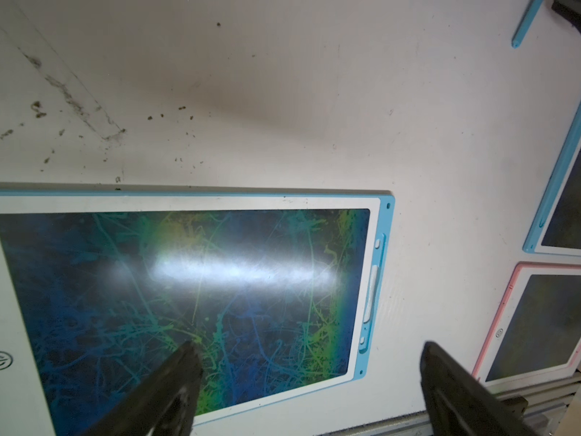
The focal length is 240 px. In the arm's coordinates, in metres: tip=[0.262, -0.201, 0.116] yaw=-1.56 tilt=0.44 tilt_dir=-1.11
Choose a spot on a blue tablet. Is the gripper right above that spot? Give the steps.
Blue tablet: at (105, 277)
Spot straight below the gripper: (259, 251)
Error right in the picture ≈ -0.096 m
Error up in the picture ≈ -0.002 m
Picture right, in the arm's axes = (cos(yaw), sin(yaw)) = (cos(-1.56), sin(-1.56)) = (0.011, -1.000)
Picture up, in the arm's axes = (-sin(yaw), cos(yaw)) = (1.000, 0.011)
Move = error right × picture right + error up × picture up = -0.096 × (0.011, -1.000) + (-0.002) × (1.000, 0.011) = (-0.003, 0.096) m
Target = tip + move = (0.262, -0.201) + (-0.003, 0.096) = (0.259, -0.105) m
Distance to move = √((-0.003)² + 0.096²) = 0.096 m
Lined up (within 0.02 m)? 0.096 ≥ 0.02, so no
